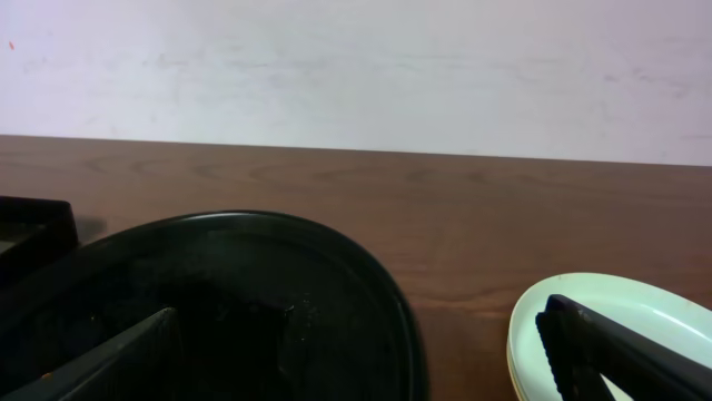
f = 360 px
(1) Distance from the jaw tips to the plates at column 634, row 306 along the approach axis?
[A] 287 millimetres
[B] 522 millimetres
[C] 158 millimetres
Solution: C
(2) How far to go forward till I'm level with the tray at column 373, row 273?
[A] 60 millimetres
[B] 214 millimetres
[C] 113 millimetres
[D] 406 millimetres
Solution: B
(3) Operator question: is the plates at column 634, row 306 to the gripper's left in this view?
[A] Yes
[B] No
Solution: B
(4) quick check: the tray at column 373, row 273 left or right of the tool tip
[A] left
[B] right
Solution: B
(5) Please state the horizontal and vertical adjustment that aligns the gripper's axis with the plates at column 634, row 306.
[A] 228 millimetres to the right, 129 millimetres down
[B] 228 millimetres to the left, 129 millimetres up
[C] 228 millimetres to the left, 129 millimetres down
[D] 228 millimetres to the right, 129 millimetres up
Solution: A
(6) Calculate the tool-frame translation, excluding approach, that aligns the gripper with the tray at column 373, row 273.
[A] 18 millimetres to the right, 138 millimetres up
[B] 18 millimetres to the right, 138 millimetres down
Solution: B
